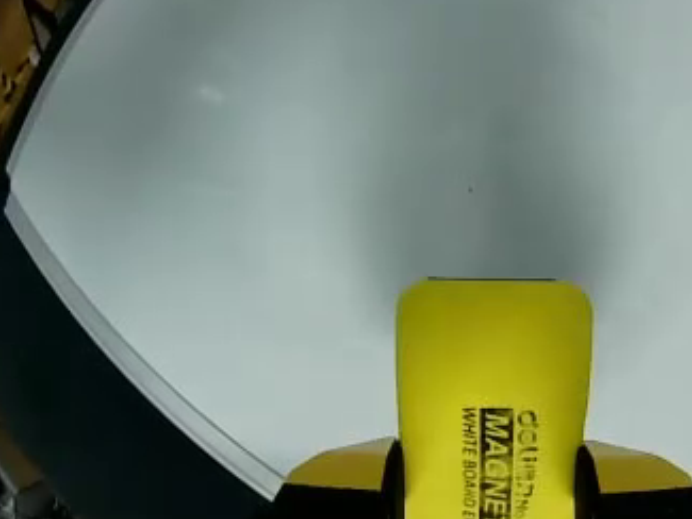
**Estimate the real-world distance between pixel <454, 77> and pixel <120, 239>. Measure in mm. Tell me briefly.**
The straight-line distance between pixel <454, 77> and pixel <120, 239> is 193 mm.

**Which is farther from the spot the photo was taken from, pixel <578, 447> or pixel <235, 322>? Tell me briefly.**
Of the two, pixel <578, 447> and pixel <235, 322>, the farther is pixel <235, 322>.

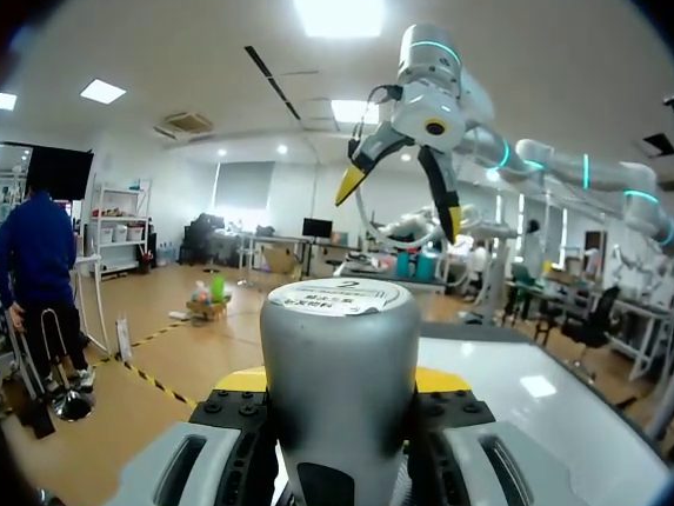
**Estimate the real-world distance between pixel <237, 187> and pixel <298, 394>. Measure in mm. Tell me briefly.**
The straight-line distance between pixel <237, 187> and pixel <298, 394> is 5664 mm.

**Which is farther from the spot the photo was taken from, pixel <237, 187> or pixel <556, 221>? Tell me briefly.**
Of the two, pixel <237, 187> and pixel <556, 221>, the farther is pixel <237, 187>.

